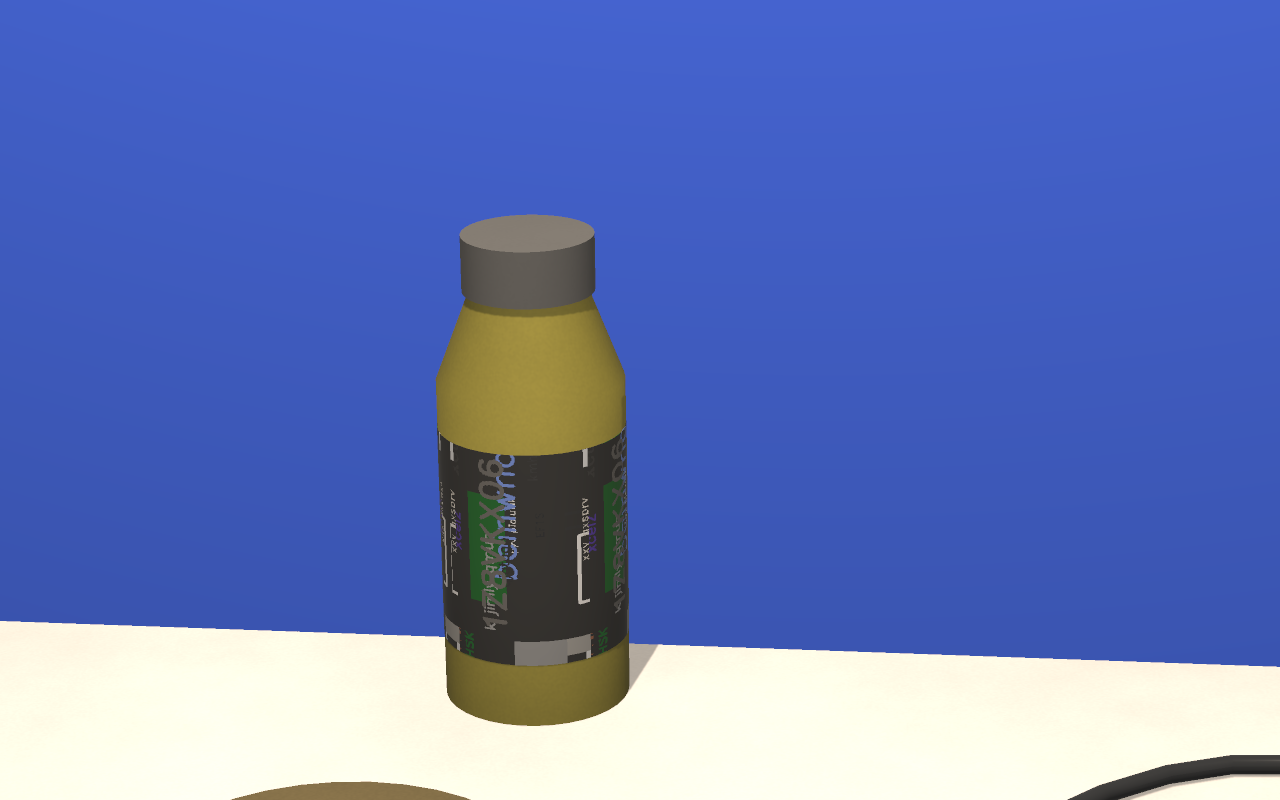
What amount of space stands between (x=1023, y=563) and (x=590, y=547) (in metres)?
0.34

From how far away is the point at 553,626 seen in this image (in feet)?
2.20

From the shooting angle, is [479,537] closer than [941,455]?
Yes

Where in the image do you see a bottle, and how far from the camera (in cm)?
[533,481], 65.8 cm

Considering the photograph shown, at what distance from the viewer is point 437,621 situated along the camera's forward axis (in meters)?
1.01

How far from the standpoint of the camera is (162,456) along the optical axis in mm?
1004

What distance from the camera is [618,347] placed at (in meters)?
0.97

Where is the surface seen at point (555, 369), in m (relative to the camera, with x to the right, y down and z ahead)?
(-0.019, -0.007, 0.654)

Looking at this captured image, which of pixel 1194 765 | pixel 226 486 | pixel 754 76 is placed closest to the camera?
pixel 1194 765

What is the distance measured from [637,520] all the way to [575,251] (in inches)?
13.69

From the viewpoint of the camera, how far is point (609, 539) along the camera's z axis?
2.206ft

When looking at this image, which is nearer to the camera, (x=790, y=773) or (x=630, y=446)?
(x=790, y=773)

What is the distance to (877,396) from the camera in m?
0.97

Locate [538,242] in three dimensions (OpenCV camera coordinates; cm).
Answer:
(-2.2, -3.5, 65.4)

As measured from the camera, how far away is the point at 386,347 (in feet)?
3.22

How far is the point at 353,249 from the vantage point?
971 mm

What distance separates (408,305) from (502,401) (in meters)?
0.33
